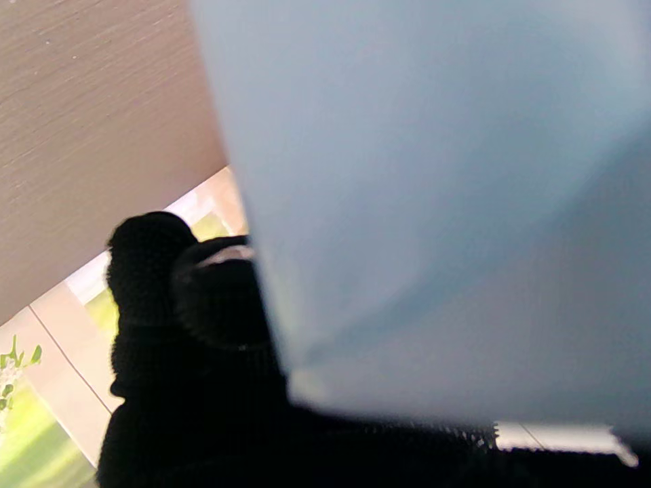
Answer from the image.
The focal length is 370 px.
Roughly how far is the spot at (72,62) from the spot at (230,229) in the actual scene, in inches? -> 9.6
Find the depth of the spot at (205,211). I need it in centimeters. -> 41.9
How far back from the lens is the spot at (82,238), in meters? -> 0.343
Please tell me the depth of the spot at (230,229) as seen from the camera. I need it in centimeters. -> 41.3
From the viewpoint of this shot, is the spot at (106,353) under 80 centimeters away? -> Yes
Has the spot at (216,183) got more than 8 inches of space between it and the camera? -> Yes
